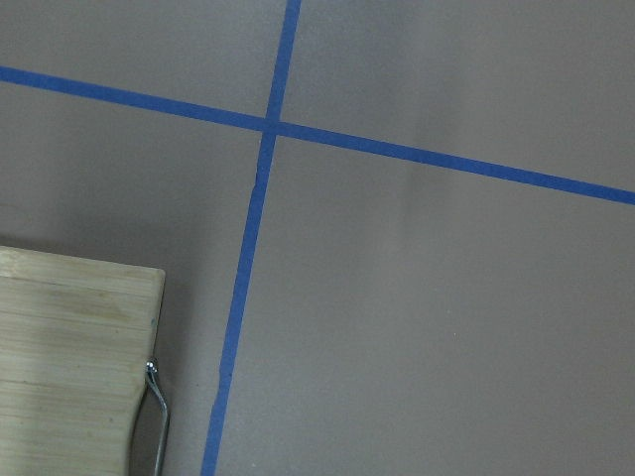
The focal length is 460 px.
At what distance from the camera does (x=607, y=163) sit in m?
0.37

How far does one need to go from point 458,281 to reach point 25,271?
307 mm

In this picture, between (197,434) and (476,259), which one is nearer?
(197,434)

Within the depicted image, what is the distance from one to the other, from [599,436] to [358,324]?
0.712ft

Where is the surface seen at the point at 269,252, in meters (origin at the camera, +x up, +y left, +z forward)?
(-0.012, 0.036, 0.338)

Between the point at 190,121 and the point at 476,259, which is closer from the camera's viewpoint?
the point at 190,121

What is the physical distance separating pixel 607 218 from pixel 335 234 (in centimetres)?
22.1

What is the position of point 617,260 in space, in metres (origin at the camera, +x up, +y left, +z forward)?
(-0.019, -0.240, 0.368)

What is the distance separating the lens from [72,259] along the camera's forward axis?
1.011ft

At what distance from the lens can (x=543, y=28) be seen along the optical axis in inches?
14.29

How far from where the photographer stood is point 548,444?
36.0 centimetres

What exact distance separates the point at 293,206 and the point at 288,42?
0.402 feet

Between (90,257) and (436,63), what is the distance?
29.3cm

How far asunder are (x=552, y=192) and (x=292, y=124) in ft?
0.69

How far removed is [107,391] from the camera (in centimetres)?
30.8

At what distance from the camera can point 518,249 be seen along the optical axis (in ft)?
1.18

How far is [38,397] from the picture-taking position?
0.30m

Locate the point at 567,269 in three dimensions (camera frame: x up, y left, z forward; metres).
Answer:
(-0.026, -0.197, 0.363)

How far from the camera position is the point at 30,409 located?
0.991 ft

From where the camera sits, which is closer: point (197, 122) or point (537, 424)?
point (197, 122)

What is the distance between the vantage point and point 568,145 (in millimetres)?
364
